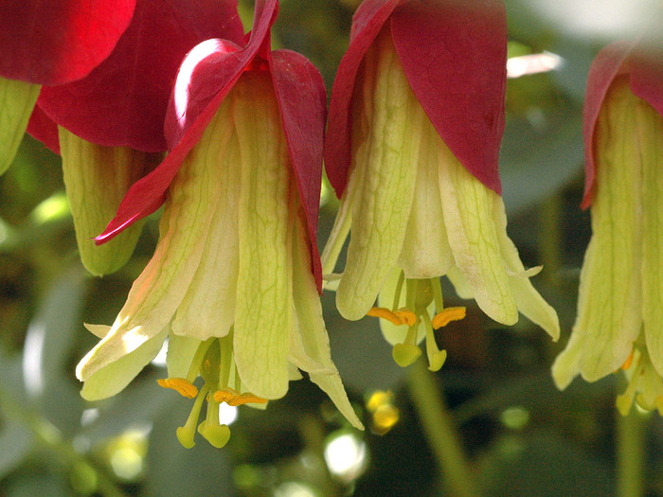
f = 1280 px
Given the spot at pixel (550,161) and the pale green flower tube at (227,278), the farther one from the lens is the spot at pixel (550,161).
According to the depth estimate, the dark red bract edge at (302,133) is 8.3 inches from the camera.
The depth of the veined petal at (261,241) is 8.4 inches.
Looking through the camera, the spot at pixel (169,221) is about 8.6 inches away.
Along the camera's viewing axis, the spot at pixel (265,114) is 8.6 inches out.
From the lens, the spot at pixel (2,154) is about 8.4 inches away.
